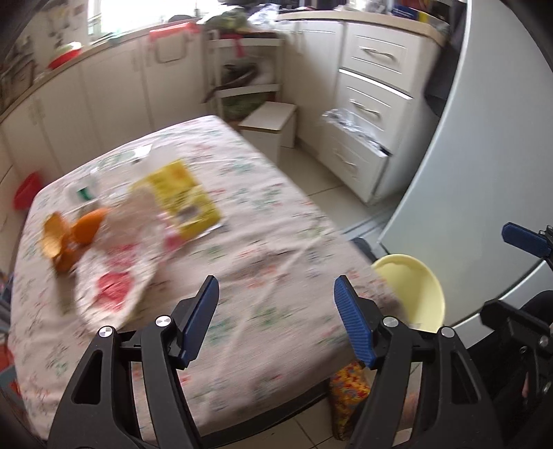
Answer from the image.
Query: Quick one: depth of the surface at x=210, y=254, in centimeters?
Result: 20.1 cm
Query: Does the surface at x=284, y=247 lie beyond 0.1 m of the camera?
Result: yep
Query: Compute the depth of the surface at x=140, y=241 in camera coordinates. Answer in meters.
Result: 0.181 m
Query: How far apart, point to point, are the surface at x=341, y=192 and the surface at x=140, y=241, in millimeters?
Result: 861 mm
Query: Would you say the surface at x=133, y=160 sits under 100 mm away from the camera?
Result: nope
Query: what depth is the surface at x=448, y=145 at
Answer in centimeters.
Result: 32.1 cm
